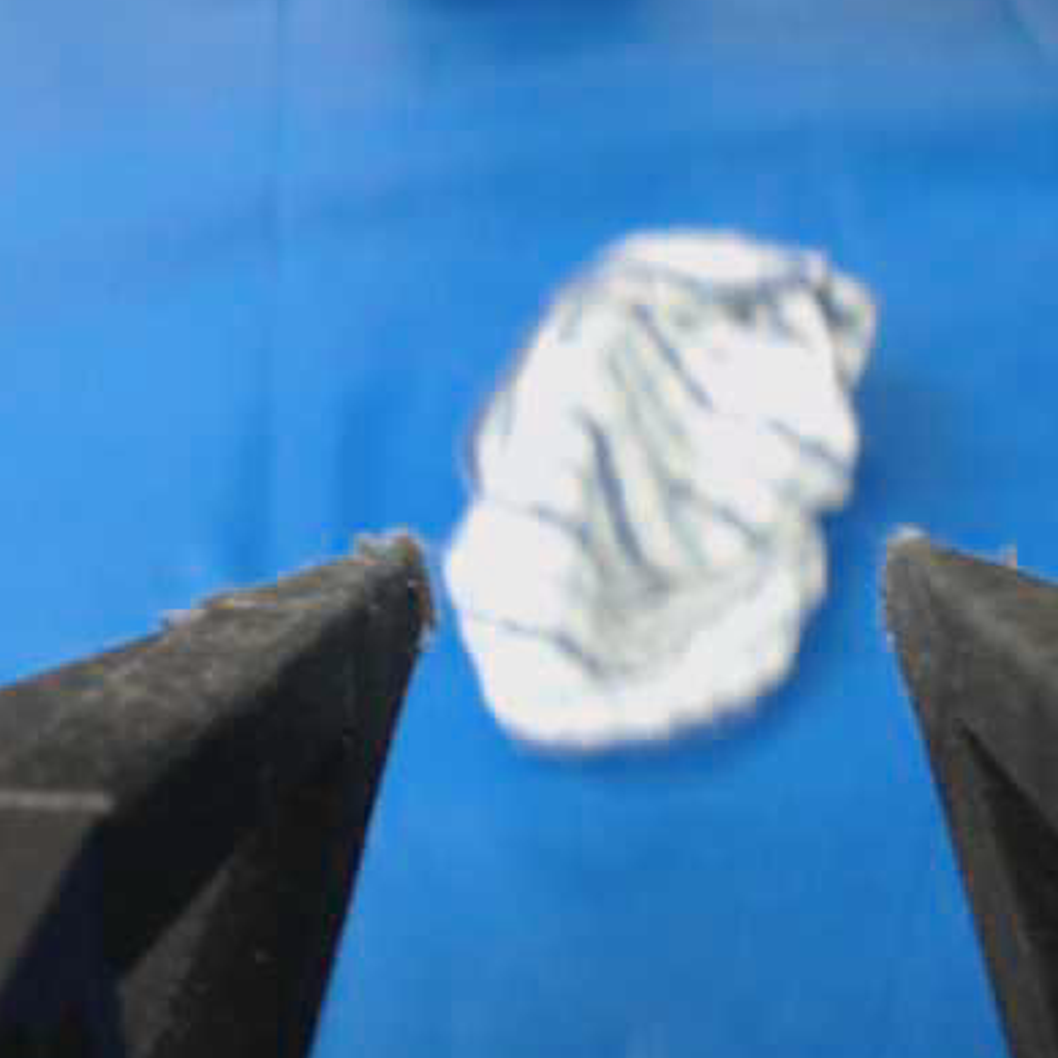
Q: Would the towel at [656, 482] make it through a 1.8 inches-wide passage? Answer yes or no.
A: No.
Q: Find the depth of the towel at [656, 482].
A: About 442 millimeters.
